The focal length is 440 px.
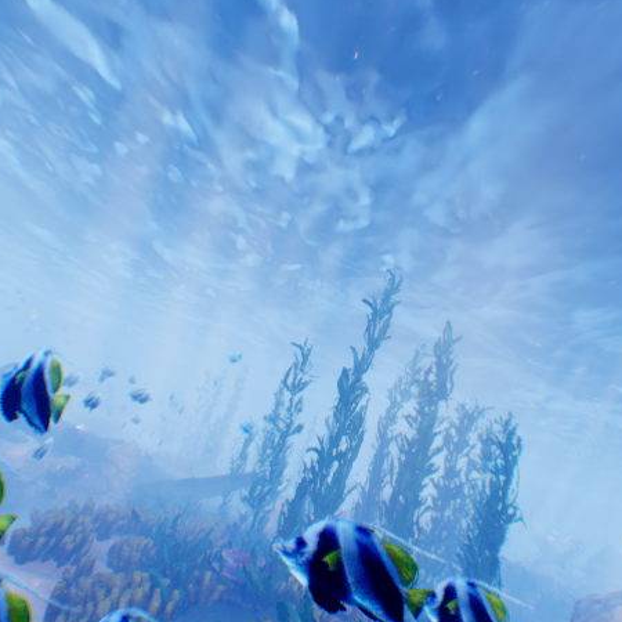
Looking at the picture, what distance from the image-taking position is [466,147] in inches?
469

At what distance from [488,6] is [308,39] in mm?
4331

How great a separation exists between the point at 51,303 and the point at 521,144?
6968cm

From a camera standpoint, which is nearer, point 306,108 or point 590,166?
point 590,166

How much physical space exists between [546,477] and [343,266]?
58.0m

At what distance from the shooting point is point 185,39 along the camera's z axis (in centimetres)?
1232

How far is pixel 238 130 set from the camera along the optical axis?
1509 centimetres

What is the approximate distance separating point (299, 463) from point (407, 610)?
24.4 meters

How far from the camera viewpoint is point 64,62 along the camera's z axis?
1528cm

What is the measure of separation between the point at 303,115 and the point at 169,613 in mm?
12369

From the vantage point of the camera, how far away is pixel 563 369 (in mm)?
23766

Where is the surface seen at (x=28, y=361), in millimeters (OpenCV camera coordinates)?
(-2140, 379, 3641)

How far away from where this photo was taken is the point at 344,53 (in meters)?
10.7

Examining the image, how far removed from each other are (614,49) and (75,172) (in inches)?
903

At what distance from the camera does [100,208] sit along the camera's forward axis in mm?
26148

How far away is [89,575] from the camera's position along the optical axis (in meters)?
8.40

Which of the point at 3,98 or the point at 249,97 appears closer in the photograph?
the point at 249,97

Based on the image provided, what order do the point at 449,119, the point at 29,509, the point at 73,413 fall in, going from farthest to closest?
the point at 73,413
the point at 29,509
the point at 449,119

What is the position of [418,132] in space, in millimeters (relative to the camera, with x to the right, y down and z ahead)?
(3064, -5061, 12105)

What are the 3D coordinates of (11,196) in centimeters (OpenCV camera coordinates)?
(-1865, -726, 2981)

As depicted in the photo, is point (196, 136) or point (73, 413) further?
point (73, 413)

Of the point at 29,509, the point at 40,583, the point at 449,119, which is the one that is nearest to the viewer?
the point at 40,583

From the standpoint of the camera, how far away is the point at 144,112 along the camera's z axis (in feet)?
53.0
